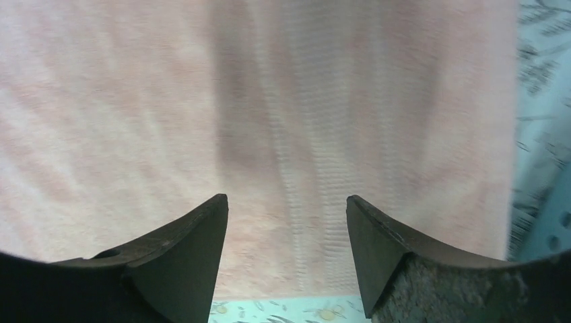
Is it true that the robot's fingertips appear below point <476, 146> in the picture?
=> yes
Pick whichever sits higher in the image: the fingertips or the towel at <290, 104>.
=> the towel at <290, 104>
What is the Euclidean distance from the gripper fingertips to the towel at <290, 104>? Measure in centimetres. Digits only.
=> 6
